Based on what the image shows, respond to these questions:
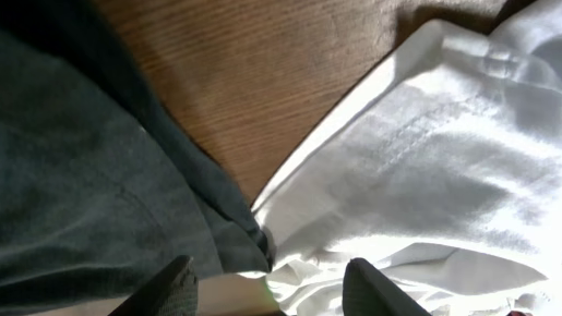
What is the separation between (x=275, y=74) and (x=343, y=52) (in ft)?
0.069

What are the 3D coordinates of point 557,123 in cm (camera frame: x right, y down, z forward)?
(7.5, -0.9, 9.8)

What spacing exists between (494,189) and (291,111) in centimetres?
7.0

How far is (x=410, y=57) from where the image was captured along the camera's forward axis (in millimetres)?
104

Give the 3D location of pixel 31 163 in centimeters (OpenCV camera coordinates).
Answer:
(-8.4, 0.2, 11.6)

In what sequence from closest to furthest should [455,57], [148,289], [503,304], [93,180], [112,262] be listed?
[148,289]
[455,57]
[93,180]
[112,262]
[503,304]

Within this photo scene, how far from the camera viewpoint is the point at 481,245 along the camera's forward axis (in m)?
0.127

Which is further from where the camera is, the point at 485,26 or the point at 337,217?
the point at 337,217

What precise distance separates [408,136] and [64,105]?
0.109 m

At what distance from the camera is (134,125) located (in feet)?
0.372

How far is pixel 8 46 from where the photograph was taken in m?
0.087

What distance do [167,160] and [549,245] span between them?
137 millimetres

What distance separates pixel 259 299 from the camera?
0.888ft

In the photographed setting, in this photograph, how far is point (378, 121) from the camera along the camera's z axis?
0.119 m

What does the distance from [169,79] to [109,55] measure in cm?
1.8

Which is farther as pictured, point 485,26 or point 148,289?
point 485,26

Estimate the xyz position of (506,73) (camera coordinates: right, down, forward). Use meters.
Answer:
(0.060, -0.023, 0.095)

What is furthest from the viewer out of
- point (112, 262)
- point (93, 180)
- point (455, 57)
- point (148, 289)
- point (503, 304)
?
point (503, 304)

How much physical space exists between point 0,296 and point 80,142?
4.87 inches

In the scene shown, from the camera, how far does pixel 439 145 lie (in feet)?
0.381

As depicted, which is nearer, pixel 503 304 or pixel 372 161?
pixel 372 161

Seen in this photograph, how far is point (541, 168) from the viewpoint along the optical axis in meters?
0.106

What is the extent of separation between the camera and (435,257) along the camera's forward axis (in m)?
0.180
